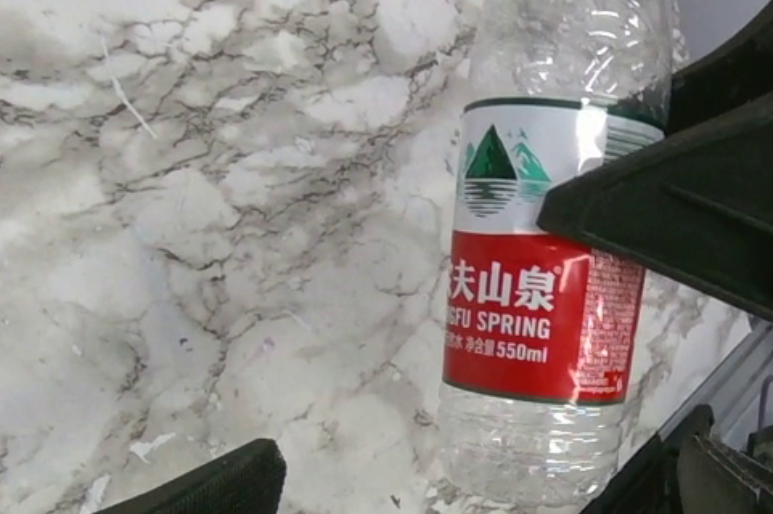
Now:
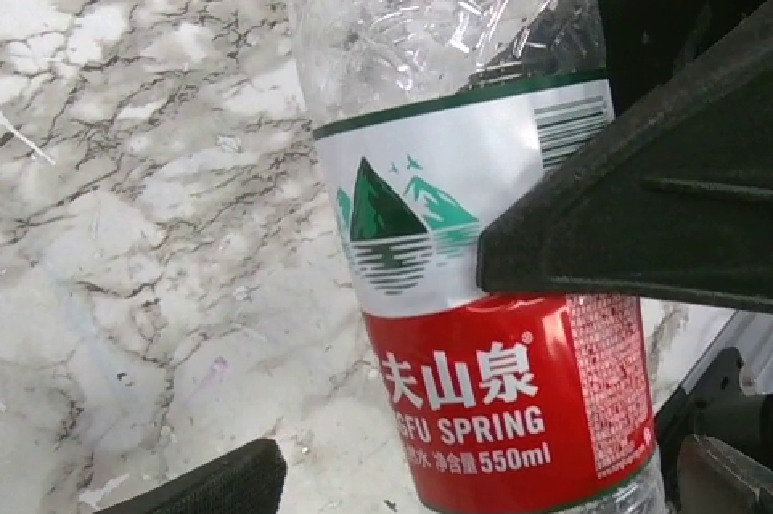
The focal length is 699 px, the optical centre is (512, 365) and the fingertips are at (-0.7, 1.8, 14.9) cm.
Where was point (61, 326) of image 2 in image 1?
[139, 287]
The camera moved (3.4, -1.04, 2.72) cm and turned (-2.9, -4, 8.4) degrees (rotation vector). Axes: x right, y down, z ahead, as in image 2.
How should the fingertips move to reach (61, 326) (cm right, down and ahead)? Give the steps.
Match in image 1: (139, 287)
Lens distortion: small
Corrected for the turn = (139, 287) rotated by (2.9, 4, -8.4) degrees = (188, 305)
Parallax in x = 188 - 61 = 127 px
Pixels from centre = 188 - 512 = -324 px
Depth = (focal length · move right - pixels from centre · move ahead) / parallax = (699 · 3.4 - (-324) · 2.72) / 127 = (2376.6 - (-881.28)) / 127 = 3257.88 / 127 = 25.7 cm
Right of the camera ≈ -16.8 cm
Down from the camera ≈ -1.4 cm
From the fingertips = (right, down, depth) - fingertips = (-16.8, -1.4, 25.7) - (-0.7, 1.8, 14.9) = (-16.1, -3.2, 10.8) cm
Between the fingers? no
